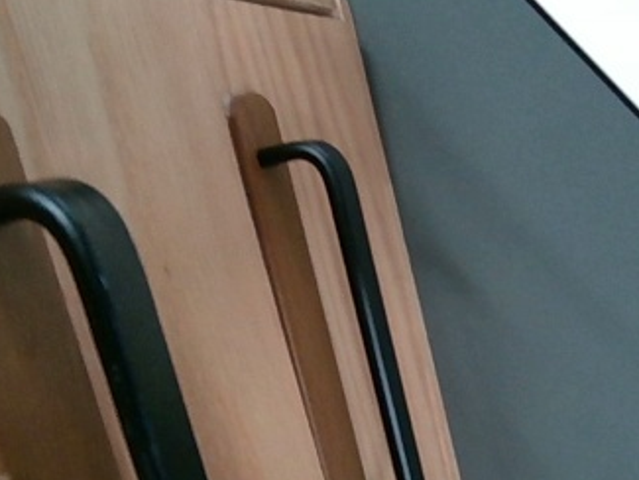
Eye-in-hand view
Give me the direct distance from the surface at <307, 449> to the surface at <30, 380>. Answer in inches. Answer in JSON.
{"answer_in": 4.7}
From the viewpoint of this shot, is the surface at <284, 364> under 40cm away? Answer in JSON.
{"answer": true}
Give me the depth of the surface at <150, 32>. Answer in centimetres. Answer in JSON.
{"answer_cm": 22.2}
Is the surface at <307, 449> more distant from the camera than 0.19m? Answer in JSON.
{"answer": true}
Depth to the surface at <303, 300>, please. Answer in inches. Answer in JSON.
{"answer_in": 10.6}
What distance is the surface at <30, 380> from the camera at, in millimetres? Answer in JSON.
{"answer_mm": 151}
